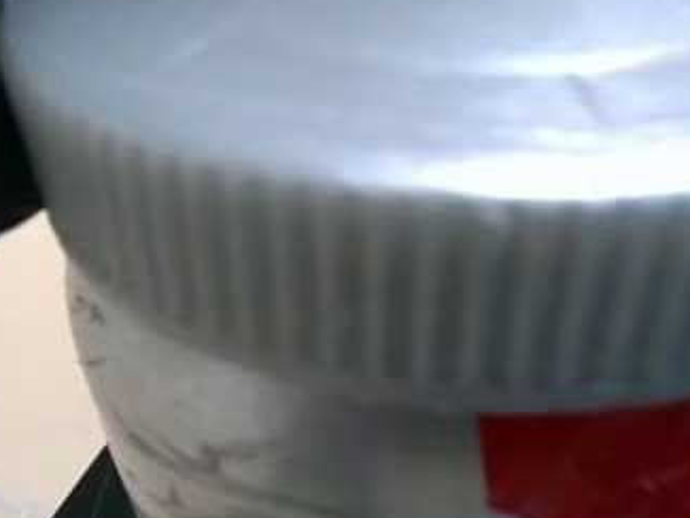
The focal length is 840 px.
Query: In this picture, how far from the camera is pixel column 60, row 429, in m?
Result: approx. 0.274m
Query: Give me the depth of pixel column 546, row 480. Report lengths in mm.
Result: approx. 54mm
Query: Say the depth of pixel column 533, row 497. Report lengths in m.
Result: approx. 0.054m
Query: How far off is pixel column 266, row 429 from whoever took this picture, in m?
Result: approx. 0.054m
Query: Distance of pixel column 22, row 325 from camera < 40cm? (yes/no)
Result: yes
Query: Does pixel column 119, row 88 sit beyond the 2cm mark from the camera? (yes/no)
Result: yes
